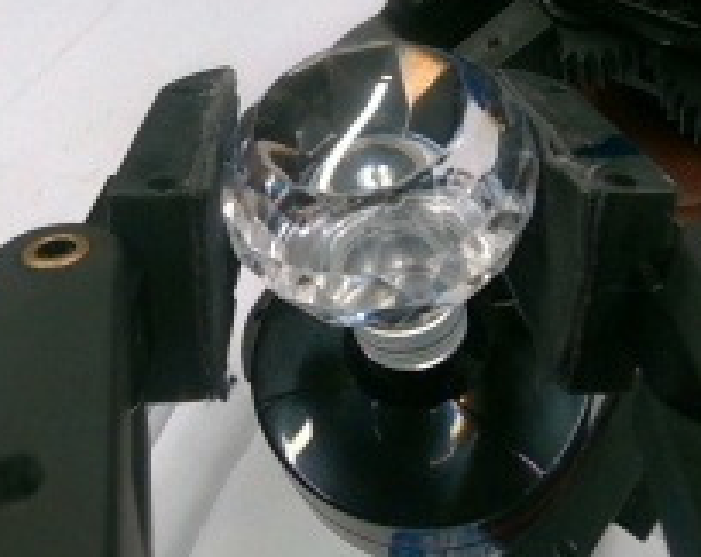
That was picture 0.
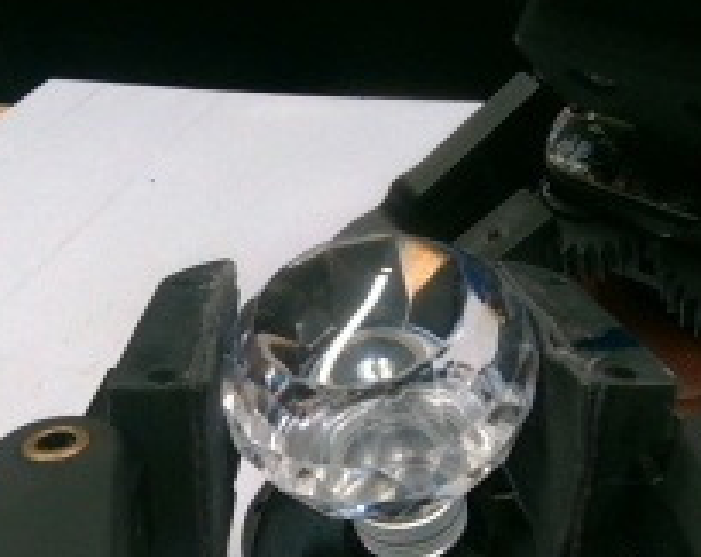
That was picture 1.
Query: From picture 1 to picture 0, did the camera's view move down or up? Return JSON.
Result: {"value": "down"}
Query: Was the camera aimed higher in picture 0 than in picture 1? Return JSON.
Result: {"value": "no"}
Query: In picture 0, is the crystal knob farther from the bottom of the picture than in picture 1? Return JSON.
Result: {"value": "yes"}
